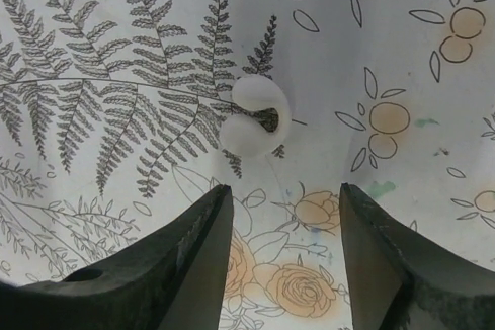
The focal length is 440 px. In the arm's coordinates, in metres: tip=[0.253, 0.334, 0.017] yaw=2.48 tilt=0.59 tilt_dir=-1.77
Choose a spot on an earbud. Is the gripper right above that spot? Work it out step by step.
Earbud: at (246, 139)
Spot straight below the gripper: (295, 180)
Offset right in the image ≈ -0.017 m
Offset up in the image ≈ 0.014 m
Image right, in the arm's axes = (cos(yaw), sin(yaw)) = (cos(2.48), sin(2.48)) = (-0.789, 0.614)
Image up, in the arm's axes = (-sin(yaw), cos(yaw)) = (-0.614, -0.789)
Move = offset right × image right + offset up × image up = -0.017 × (-0.789, 0.614) + 0.014 × (-0.614, -0.789) = (0.005, -0.021) m
New position = tip + move = (0.253, 0.334) + (0.005, -0.021) = (0.258, 0.313) m
Distance to move = √(0.005² + (-0.021)²) = 0.022 m
Lined up (within 0.02 m)? 0.022 ≥ 0.02, so no
